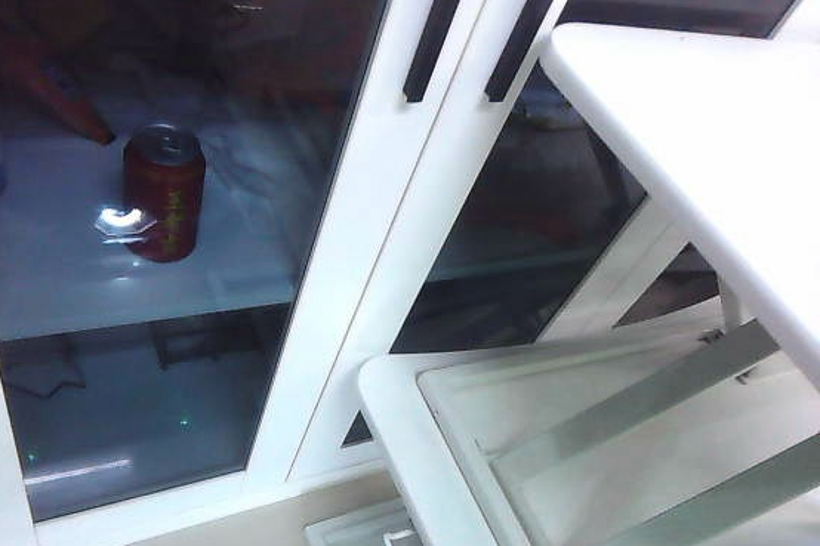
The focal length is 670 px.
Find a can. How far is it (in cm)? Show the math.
Pixel: (165, 193)
Edge pixels: (125, 192), (202, 192)
Span in the image = 202 − 125 = 77 px
Real span ≈ 6.4 cm
Depth = focal length × real span / span in the image = 670 × 6.4 / 77 = 55.7 cm
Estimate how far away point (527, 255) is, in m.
0.69
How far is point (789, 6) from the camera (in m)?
0.55
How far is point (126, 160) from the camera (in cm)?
55.0
